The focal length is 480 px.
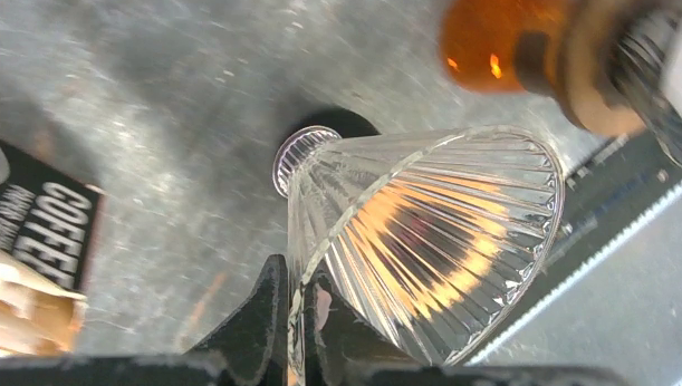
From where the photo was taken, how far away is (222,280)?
0.398 metres

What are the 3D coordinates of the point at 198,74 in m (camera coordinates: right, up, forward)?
(-0.101, 0.083, 0.333)

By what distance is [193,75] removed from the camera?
0.332 m

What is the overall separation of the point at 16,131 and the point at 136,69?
88mm

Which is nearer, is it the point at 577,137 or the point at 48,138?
the point at 48,138

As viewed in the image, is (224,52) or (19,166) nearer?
(19,166)

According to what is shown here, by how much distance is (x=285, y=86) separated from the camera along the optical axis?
0.361m

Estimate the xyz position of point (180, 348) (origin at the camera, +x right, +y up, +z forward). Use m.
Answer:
(-0.140, -0.135, 0.406)

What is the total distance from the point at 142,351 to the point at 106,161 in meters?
0.170

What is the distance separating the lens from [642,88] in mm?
256

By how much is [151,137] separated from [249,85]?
0.263 feet

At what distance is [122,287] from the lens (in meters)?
0.365

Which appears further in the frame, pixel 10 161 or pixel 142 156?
pixel 142 156

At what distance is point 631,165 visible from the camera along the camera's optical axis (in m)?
0.539

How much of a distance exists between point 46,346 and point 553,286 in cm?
51.2

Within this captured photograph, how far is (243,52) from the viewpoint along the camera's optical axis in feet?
1.116

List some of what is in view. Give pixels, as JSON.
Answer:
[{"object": "clear ribbed glass dripper", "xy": [431, 227]}]

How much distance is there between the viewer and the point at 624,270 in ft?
1.974
